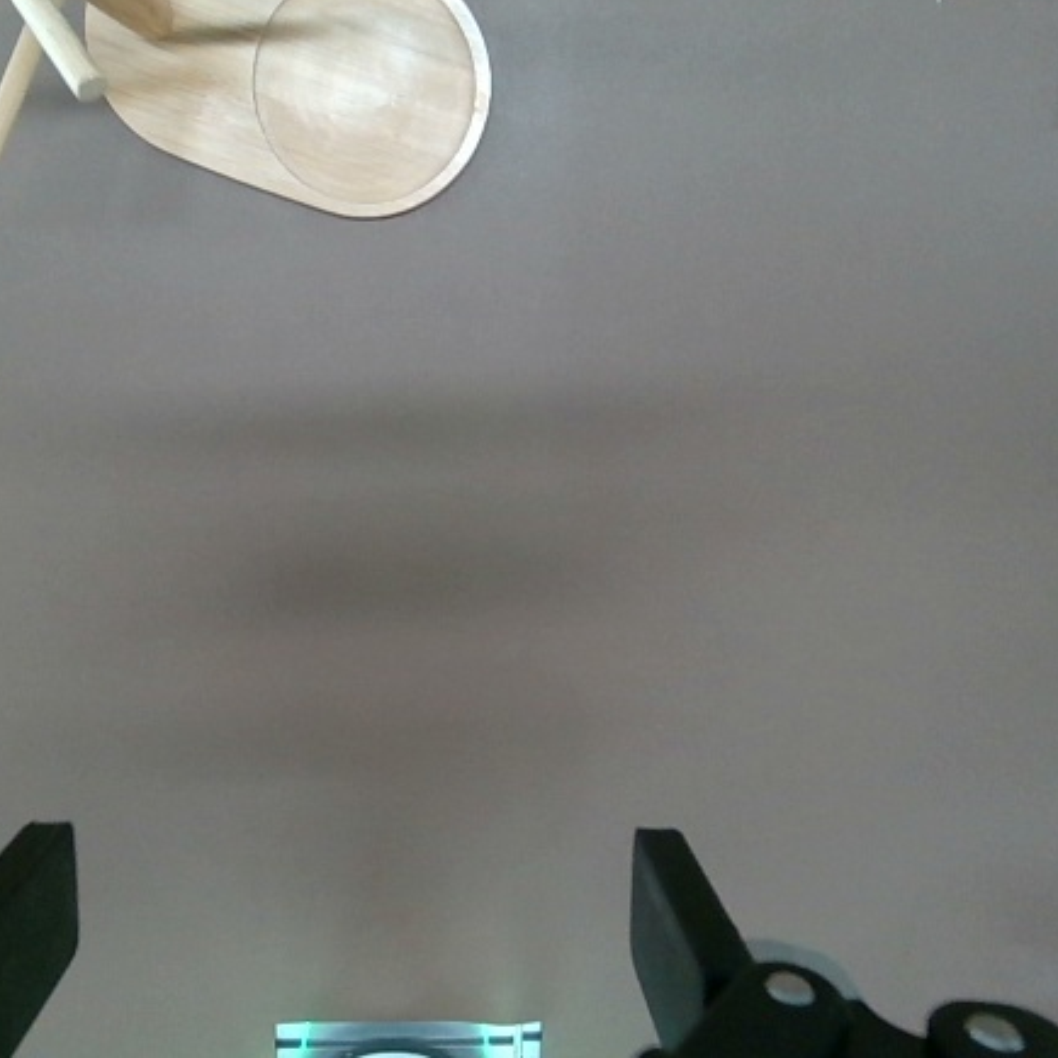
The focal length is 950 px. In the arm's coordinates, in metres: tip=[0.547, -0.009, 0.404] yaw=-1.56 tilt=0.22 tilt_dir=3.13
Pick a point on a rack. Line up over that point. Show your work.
Rack: pixel (290, 62)
Spot straight below the gripper: (401, 380)
Gap right in the image ≈ -0.054 m
Gap up in the image ≈ 0.173 m
Image right, in the arm's axes = (cos(yaw), sin(yaw)) = (cos(-1.56), sin(-1.56)) = (0.011, -1.000)
Image up, in the arm's axes = (-sin(yaw), cos(yaw)) = (1.000, 0.011)
Move = gap right × image right + gap up × image up = -0.054 × (0.011, -1.000) + 0.173 × (1.000, 0.011) = (0.172, 0.056) m
Goal = tip + move = (0.547, -0.009) + (0.172, 0.056) = (0.719, 0.047) m
Distance to move = √(0.172² + 0.056²) = 0.181 m
Already lined up (within 0.02 m)? 0.181 ≥ 0.02, so no
